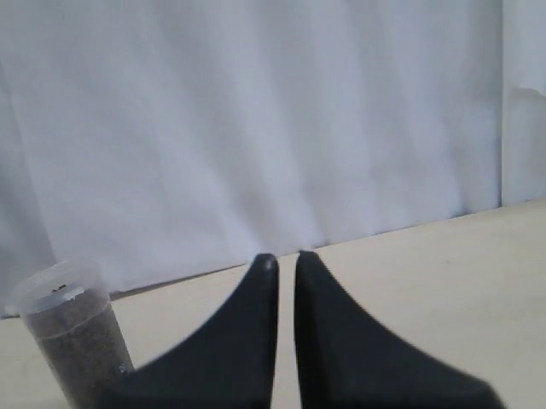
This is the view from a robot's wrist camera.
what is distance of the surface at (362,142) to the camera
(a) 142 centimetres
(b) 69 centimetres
(b) 69 centimetres
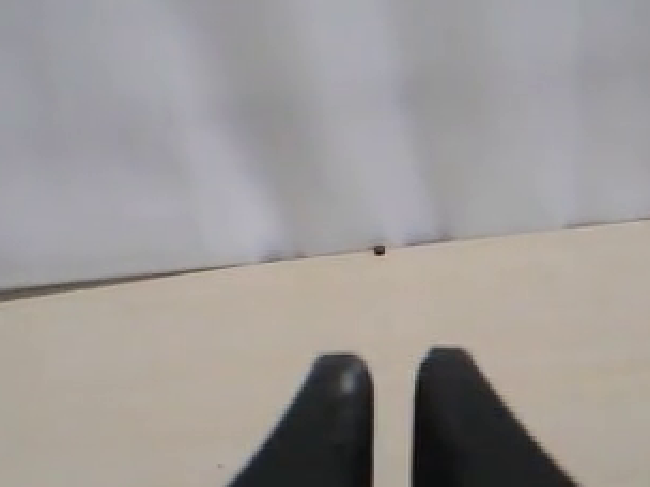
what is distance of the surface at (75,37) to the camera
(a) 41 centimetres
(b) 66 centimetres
(b) 66 centimetres
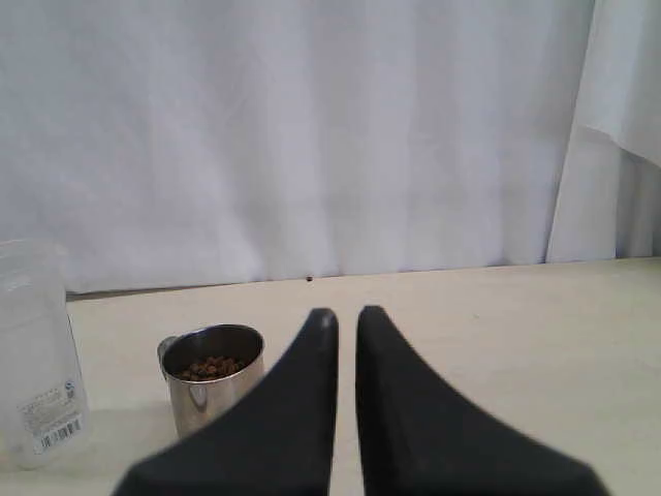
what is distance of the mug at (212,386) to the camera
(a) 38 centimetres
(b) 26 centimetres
(a) 38 centimetres
